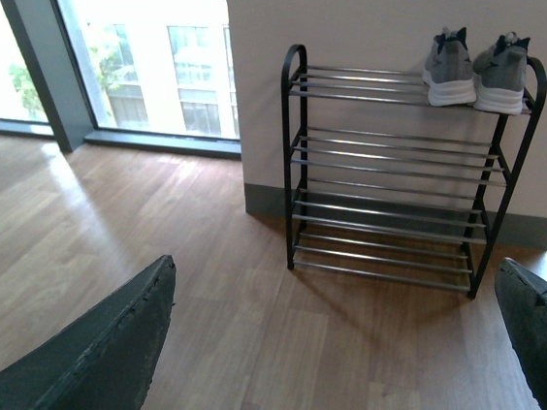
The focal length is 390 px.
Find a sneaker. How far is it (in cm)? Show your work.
Position in the image: (449, 73)
Edge pixels: (443, 32), (451, 103)
Apparent size = sqrt((451 - 443)^2 + (103 - 32)^2) = 71 px
Real size: about 12.1 cm
Distance = focal length * real size / apparent size = 390 * 12.1 / 71 = 66.5 cm
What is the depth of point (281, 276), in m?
0.980
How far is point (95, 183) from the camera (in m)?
1.345
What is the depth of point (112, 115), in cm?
173.3
